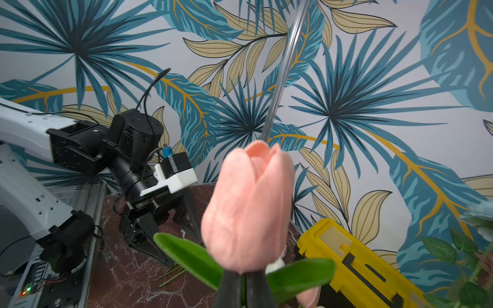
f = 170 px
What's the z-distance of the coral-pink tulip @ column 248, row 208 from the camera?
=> 2.3 inches from the camera.
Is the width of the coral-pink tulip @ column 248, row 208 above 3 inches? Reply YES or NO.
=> NO
